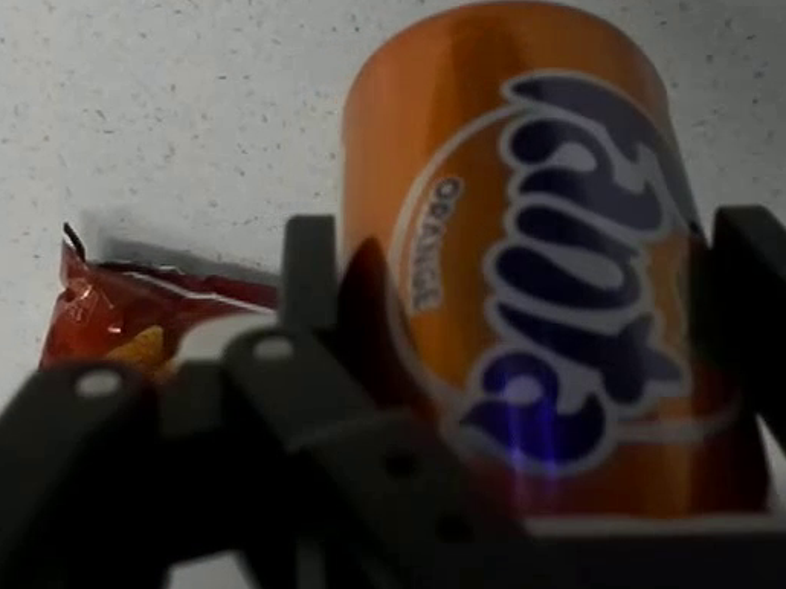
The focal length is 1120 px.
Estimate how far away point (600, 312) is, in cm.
12.7
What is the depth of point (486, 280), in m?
0.13
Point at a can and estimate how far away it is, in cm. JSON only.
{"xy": [518, 228], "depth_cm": 13.4}
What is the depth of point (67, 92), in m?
0.45
